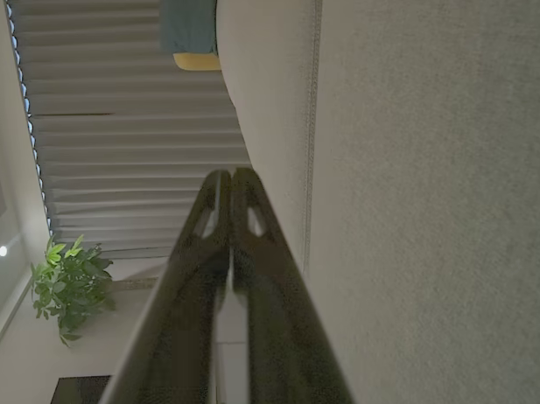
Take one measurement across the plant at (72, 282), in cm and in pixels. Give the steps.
Physical size ≈ 71.8 cm
Edge pixels: (37, 312), (103, 258)
Apparent size = sqrt((103 - 37)^2 + (312 - 258)^2) = 85 px
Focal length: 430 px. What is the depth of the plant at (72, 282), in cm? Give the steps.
Depth = focal length * physical size / apparent size = 430 * 71.8 / 85 = 363.2 cm
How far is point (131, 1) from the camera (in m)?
3.61
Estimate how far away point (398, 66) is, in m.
0.23
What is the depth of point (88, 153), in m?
4.06
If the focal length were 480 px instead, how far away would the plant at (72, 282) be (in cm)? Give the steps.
Depth = focal length * physical size / apparent size = 480 * 71.8 / 85 = 405.5 cm
